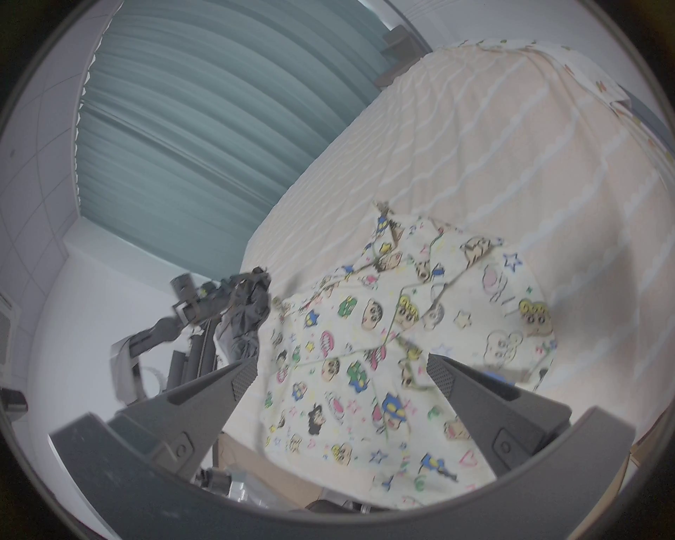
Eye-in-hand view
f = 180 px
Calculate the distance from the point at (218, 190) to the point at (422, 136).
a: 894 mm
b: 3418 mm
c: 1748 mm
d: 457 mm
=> c: 1748 mm
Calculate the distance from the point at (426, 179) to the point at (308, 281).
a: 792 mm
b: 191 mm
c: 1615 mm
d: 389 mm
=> d: 389 mm
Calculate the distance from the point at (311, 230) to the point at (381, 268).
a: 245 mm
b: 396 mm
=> b: 396 mm
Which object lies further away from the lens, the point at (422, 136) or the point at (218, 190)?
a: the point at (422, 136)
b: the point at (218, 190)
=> b: the point at (218, 190)
